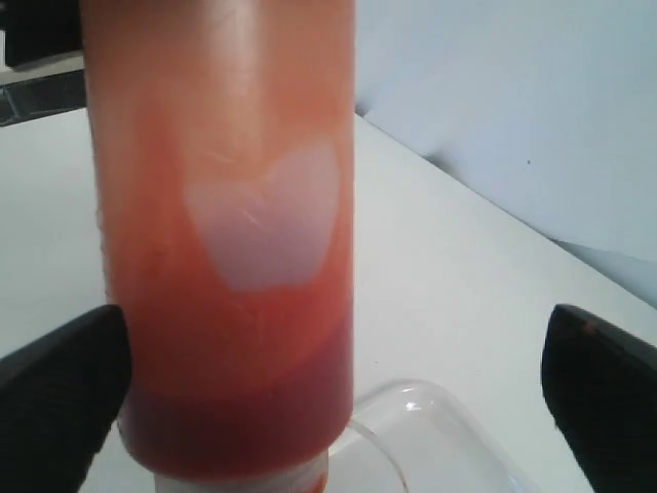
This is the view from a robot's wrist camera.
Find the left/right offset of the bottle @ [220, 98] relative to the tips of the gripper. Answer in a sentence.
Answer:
The side offset from the fingertips to the bottle @ [220, 98] works out to 22 millimeters to the left.
